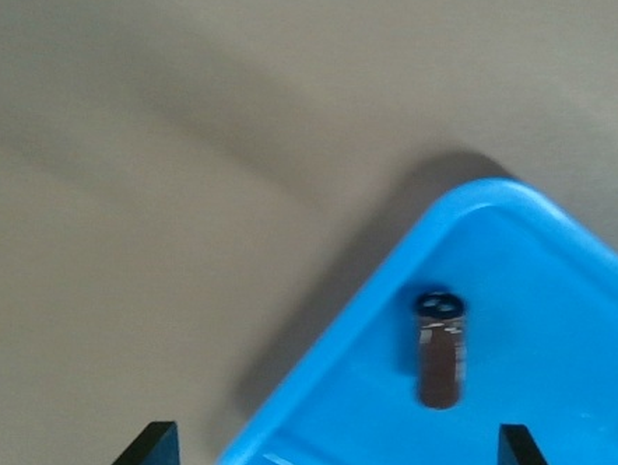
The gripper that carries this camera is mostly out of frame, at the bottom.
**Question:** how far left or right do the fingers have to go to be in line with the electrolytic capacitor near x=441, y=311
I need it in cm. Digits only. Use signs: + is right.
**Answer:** 4.7

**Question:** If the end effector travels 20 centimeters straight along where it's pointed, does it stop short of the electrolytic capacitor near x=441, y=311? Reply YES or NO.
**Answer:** NO

